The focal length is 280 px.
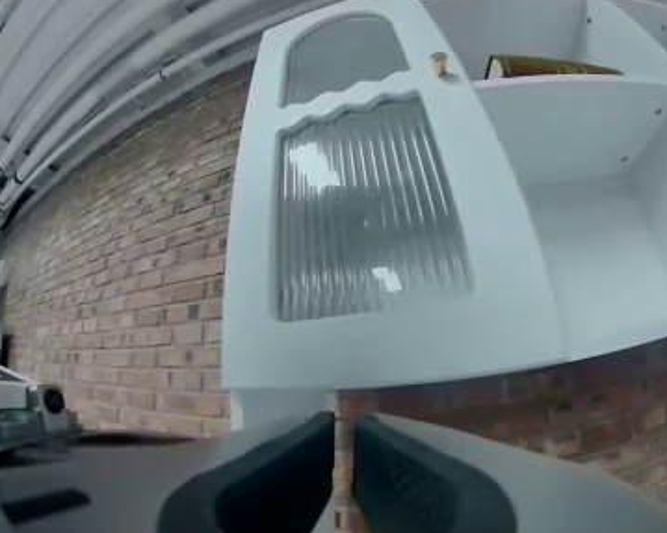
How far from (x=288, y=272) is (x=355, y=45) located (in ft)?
1.218

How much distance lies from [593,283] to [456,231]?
14.50 inches

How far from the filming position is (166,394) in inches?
25.24

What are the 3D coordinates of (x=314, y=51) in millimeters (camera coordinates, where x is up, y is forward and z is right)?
(355, 402, -34)

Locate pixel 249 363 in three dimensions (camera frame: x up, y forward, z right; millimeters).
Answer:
(-89, 249, -79)

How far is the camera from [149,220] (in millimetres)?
890

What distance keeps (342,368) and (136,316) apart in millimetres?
822

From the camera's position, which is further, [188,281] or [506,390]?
[188,281]

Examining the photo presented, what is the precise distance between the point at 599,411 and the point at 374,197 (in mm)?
550

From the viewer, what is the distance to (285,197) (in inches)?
11.99

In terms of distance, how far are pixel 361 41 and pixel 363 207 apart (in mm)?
311

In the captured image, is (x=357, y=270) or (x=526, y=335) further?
(x=357, y=270)

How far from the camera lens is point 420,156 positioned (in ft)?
0.873

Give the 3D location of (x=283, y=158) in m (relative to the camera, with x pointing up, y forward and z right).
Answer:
(0.129, 0.326, -0.061)

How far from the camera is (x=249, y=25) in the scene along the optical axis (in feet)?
2.959

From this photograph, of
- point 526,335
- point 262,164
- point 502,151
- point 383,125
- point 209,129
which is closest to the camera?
point 526,335

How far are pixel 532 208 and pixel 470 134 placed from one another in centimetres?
30.0

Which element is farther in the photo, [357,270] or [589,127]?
[589,127]

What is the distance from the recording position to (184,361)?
25.73 inches

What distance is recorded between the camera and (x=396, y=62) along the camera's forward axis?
325 mm

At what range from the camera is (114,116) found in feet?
4.090

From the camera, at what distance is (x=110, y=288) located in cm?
85.5

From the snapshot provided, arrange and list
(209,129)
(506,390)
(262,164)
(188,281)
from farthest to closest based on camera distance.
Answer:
(209,129), (188,281), (506,390), (262,164)
